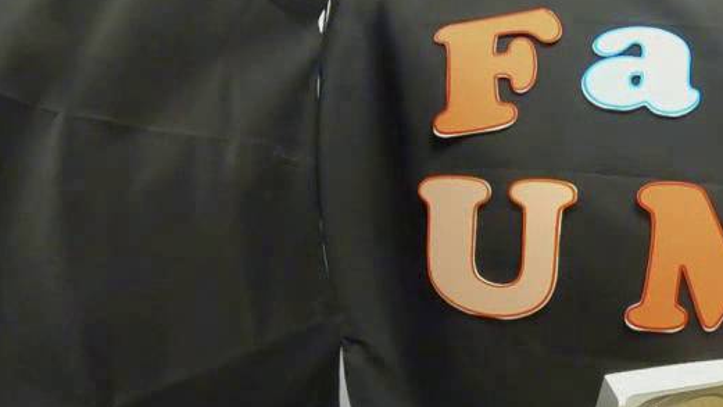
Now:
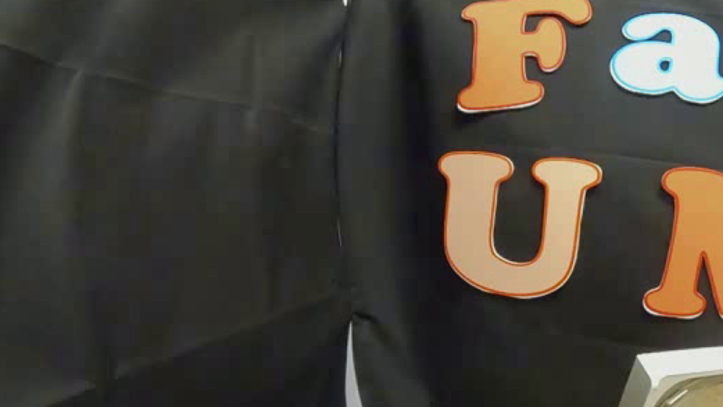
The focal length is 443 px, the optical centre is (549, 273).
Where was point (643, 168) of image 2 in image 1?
[618, 185]
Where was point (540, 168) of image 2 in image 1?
[517, 190]
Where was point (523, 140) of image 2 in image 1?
[500, 163]
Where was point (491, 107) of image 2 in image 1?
[467, 131]
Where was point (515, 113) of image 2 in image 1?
[490, 135]
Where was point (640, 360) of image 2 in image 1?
[608, 381]
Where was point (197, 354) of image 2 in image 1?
[192, 383]
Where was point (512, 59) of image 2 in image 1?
[485, 81]
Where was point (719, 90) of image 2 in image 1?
[691, 102]
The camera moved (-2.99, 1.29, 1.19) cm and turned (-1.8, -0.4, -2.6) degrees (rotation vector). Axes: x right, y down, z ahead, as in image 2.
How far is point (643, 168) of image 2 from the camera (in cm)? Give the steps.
Match in image 1: (618, 185)
Lens distortion: too large to triangulate
Depth by eye ≈ 76.1 cm
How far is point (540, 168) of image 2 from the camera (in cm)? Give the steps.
Match in image 1: (517, 190)
Lens distortion: too large to triangulate
Depth by eye ≈ 79.4 cm
